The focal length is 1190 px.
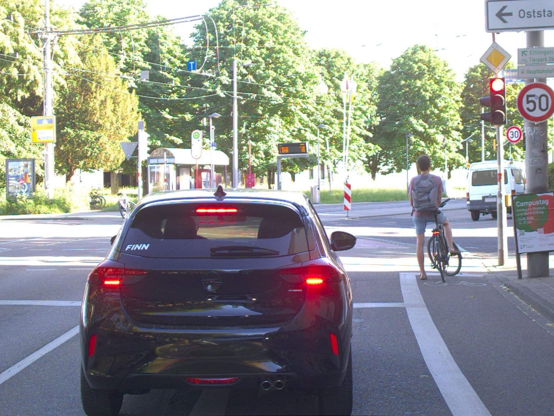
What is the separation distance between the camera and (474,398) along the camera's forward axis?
828cm

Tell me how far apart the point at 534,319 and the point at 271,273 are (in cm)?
670

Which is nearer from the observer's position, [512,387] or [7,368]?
[512,387]

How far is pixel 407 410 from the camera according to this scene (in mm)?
7886

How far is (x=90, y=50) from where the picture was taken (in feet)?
209

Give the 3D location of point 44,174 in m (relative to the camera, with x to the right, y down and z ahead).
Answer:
(-11.03, -1.57, 56.36)

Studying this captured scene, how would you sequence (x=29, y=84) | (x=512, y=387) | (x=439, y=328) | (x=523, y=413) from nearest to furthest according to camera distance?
(x=523, y=413)
(x=512, y=387)
(x=439, y=328)
(x=29, y=84)

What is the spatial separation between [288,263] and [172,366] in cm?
91

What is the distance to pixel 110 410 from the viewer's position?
7.35 m

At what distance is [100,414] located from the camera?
735 centimetres

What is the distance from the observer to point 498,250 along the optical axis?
2491cm

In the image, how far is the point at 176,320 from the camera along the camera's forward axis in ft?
22.9

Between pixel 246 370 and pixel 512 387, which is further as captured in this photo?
pixel 512 387

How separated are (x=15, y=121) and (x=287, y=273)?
55411 millimetres

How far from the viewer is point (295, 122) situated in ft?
261

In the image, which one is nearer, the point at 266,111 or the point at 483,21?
the point at 483,21

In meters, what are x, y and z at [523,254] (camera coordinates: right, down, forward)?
(4.97, 0.94, 23.90)

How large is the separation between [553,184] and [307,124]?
42314 mm

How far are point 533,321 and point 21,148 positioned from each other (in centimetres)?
5089

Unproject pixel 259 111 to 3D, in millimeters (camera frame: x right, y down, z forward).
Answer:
(-1134, -6137, 75922)

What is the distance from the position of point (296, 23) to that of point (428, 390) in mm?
68794

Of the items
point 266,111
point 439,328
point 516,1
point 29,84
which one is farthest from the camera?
point 266,111

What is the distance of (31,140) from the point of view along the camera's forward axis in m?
61.7
